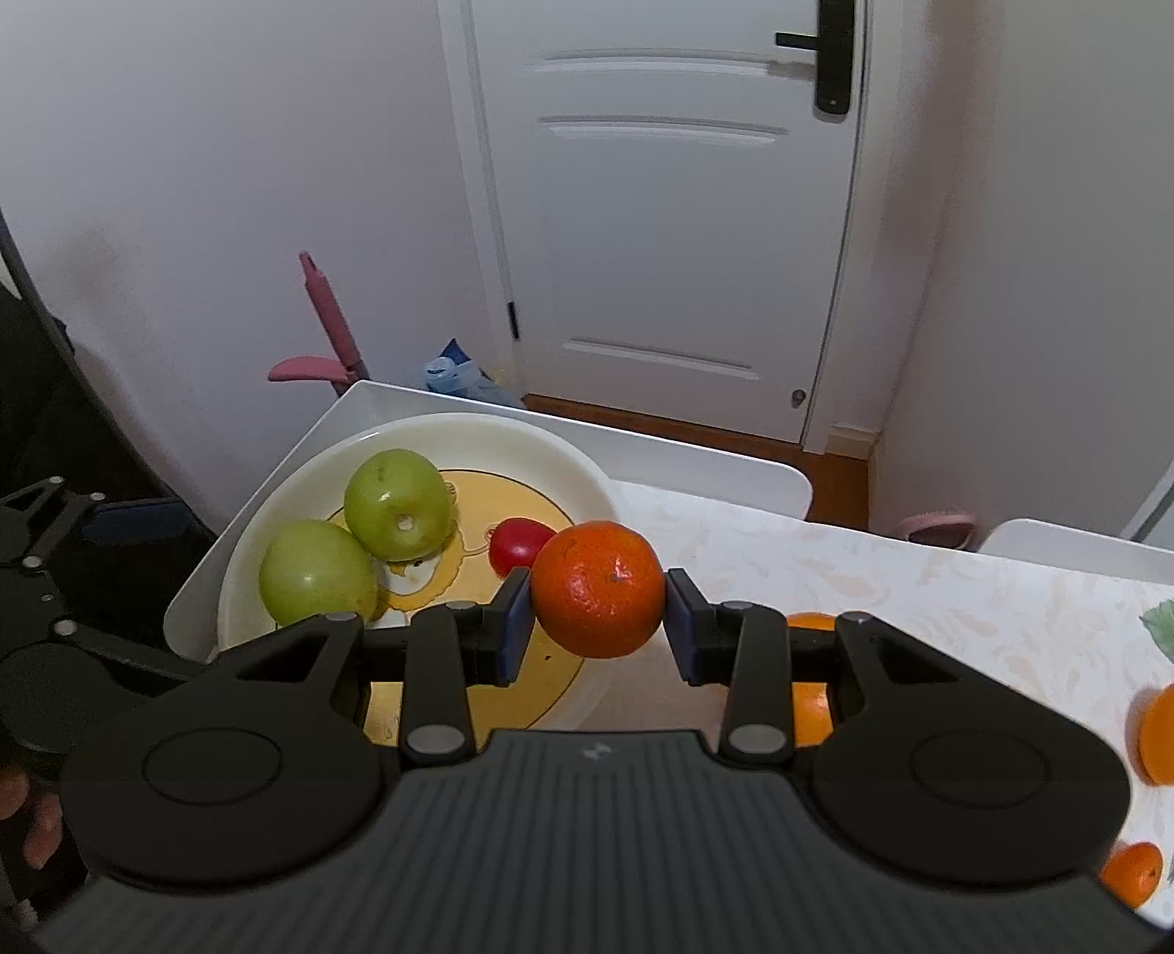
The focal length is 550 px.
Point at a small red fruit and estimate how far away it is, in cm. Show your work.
Location: (515, 541)
Edges: (495, 572), (533, 519)
Span in the image = sqrt((533 - 495)^2 + (572 - 519)^2) = 65 px
True span ≈ 2.9 cm
Depth = focal length * true span / span in the image = 550 * 2.9 / 65 = 24.5 cm
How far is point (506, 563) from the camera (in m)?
0.238
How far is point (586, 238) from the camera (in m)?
1.153
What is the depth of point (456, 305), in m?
1.228
